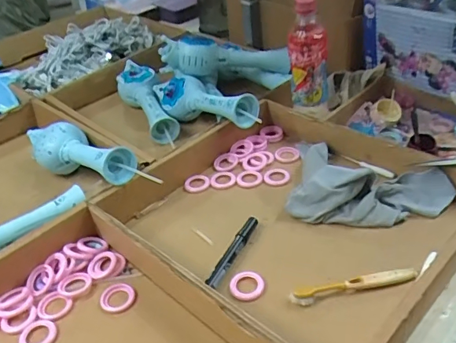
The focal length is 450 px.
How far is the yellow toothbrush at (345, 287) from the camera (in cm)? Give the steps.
Edges: (290, 301), (417, 271)
Real span across the view: about 13.8 cm
Span in pixels = sqrt((417 - 290)^2 + (301 - 271)^2) = 130 px
Distance = focal length * real span / span in pixels = 450 * 13.8 / 130 = 47.8 cm
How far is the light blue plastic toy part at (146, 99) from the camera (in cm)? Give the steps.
Edges: (127, 59), (166, 144)
Real span across the view: about 16.8 cm
Span in pixels = sqrt((166 - 127)^2 + (144 - 59)^2) = 94 px
Distance = focal length * real span / span in pixels = 450 * 16.8 / 94 = 80.4 cm
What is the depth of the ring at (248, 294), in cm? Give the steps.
Edges: (229, 286), (265, 286)
Real span across the view: about 4.0 cm
Span in pixels = 265 - 229 = 36 px
Distance = focal length * real span / span in pixels = 450 * 4.0 / 36 = 50.0 cm
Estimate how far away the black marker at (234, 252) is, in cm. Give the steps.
Edges: (255, 217), (209, 286)
Real span across the view: about 9.8 cm
Span in pixels = sqrt((255 - 209)^2 + (286 - 217)^2) = 83 px
Distance = focal length * real span / span in pixels = 450 * 9.8 / 83 = 53.1 cm
